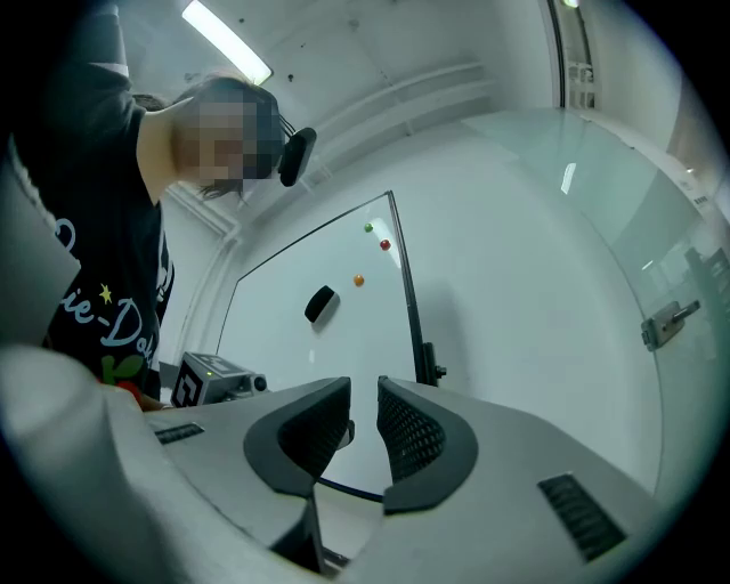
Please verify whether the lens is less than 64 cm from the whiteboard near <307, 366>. Yes
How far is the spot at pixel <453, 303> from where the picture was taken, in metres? That's 0.654 m.
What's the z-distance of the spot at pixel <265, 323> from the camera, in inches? Its depth is about 24.7 in.
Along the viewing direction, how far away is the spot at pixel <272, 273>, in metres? I'd say 0.788 m.
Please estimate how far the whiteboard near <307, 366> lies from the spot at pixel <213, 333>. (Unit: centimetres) Roughly 191.6 cm.
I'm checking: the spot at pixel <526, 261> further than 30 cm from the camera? Yes
